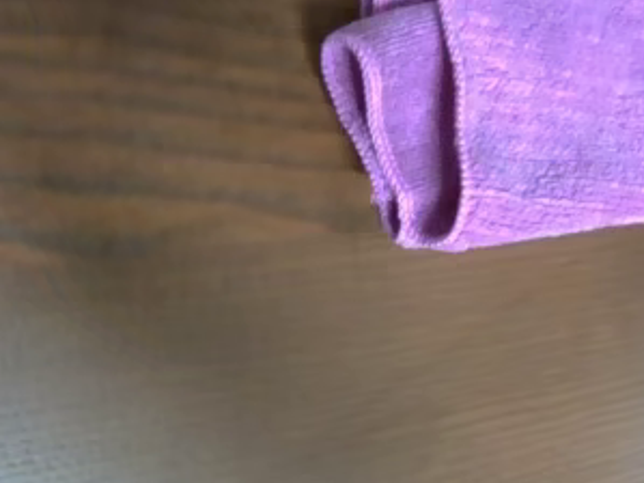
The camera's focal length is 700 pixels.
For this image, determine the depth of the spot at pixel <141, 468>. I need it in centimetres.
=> 23.6 centimetres
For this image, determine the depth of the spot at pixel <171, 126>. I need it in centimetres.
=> 24.5 centimetres
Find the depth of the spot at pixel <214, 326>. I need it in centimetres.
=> 24.6 centimetres
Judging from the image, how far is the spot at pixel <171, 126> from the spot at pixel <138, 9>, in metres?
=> 0.038 metres
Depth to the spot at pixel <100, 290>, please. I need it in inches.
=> 9.2 inches
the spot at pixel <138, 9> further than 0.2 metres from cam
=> yes
